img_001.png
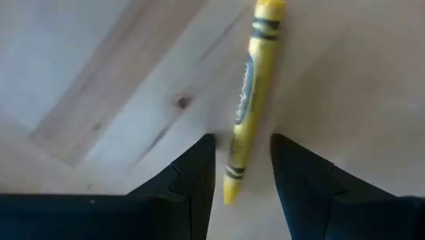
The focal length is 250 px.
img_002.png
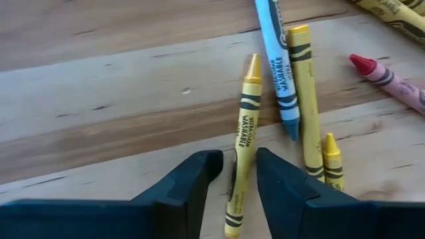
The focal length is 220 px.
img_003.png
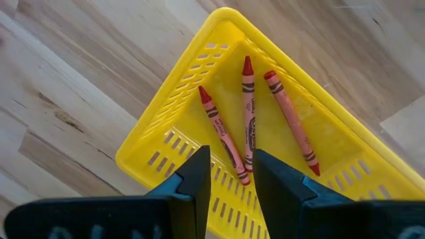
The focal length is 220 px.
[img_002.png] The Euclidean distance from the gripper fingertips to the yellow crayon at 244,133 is 2.0 cm.
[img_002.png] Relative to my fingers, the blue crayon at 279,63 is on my right.
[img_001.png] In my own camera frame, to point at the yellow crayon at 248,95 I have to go up.
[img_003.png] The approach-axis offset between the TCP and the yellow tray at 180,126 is 6.9 cm.
